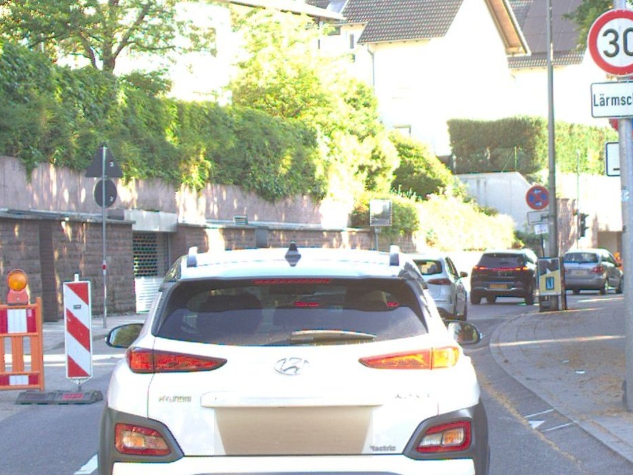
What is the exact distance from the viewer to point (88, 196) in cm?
5634

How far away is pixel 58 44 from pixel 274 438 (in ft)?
165

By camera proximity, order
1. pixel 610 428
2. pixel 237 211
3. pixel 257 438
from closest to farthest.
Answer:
pixel 257 438, pixel 610 428, pixel 237 211

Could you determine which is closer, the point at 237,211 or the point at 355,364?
the point at 355,364

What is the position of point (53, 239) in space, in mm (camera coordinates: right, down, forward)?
(-5654, 55, 50888)

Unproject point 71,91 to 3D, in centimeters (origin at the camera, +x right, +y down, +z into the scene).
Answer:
(-580, -344, 5624)

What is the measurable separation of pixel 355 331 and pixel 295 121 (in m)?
67.7

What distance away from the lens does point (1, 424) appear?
2213 cm

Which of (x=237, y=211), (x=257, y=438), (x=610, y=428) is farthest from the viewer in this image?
(x=237, y=211)

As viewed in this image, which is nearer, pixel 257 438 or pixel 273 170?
pixel 257 438

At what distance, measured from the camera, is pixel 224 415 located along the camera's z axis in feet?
33.0

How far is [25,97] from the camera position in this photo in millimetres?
52348

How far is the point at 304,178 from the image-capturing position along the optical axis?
78.0 meters

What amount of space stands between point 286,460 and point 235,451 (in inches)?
8.6

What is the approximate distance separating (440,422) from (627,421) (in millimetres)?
10061

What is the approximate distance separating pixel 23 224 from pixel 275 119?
28.4m

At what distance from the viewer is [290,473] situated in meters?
10.0

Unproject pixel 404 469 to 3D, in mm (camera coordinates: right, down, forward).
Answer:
(373, 984, 10069)

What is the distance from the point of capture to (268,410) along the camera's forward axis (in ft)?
32.9

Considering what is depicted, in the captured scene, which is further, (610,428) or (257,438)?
(610,428)

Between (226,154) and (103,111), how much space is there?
1122 centimetres

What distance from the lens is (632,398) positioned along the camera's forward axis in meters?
22.7

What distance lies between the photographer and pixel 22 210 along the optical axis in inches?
2000
